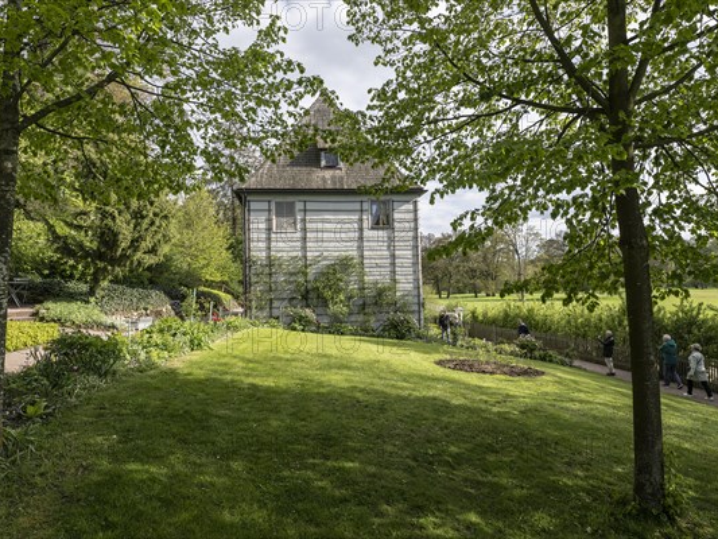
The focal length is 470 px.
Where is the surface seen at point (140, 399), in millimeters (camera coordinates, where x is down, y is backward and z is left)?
(1959, -7069, 3287)

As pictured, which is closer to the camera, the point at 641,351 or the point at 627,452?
the point at 641,351

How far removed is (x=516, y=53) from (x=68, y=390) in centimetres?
779

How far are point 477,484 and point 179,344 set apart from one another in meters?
7.92

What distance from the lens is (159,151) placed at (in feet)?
22.0

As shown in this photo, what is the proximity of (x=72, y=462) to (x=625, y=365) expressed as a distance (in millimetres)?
20773

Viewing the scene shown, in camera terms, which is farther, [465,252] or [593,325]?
[593,325]

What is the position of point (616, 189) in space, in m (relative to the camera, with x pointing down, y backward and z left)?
(-0.68, -3.99, -2.18)

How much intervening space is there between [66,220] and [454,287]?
49015 mm

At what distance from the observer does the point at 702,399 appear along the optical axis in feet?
46.7

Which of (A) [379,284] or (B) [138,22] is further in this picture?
(A) [379,284]

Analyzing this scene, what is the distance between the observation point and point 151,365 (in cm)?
931

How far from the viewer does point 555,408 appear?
854 cm

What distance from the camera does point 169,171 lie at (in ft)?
21.2

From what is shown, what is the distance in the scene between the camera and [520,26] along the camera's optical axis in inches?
262

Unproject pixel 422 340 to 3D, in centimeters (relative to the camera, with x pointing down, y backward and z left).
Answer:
(292, -1936, -261)

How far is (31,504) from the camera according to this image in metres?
4.22

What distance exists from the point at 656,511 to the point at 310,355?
26.8ft

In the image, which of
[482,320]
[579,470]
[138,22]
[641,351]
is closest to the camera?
[138,22]

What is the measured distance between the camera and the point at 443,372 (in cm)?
1106

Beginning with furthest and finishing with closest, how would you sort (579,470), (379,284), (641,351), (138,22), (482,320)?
(482,320), (379,284), (579,470), (641,351), (138,22)

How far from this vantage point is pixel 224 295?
96.5 ft

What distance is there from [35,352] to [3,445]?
3.83 meters
